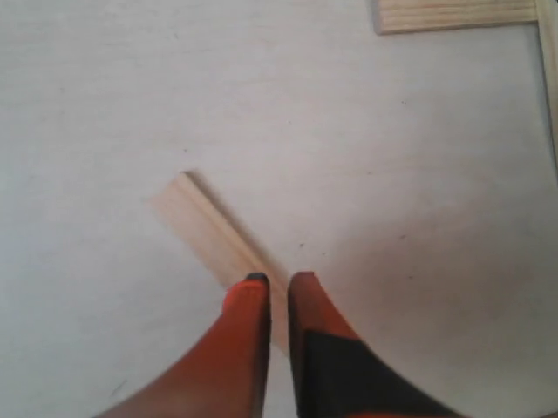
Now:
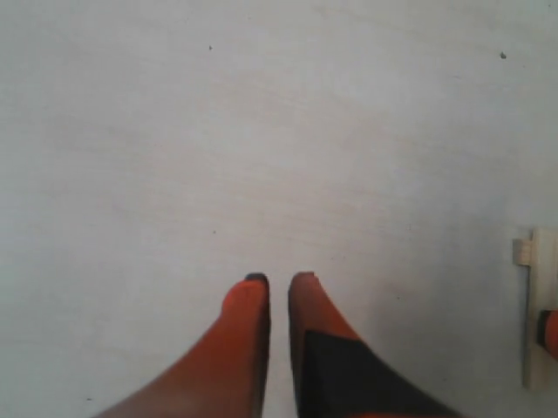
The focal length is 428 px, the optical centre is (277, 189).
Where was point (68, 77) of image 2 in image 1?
out of view
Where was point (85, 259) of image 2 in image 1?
out of view
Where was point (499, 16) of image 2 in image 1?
out of view
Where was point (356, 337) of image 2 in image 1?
on the gripper
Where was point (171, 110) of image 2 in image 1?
out of view
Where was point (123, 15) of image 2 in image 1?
out of view
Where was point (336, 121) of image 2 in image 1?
out of view
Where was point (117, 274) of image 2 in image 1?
out of view
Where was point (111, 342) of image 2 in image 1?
out of view
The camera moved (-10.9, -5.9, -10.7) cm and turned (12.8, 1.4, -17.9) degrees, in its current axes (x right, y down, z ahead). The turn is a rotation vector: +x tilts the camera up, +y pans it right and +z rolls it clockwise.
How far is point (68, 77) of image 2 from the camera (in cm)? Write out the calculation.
Same point in image 1: out of view, so can't triangulate
Depth by eye ≈ 23.0 cm
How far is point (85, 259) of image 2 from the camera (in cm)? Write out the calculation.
Same point in image 1: out of view, so can't triangulate
Depth by eye ≈ 22.3 cm
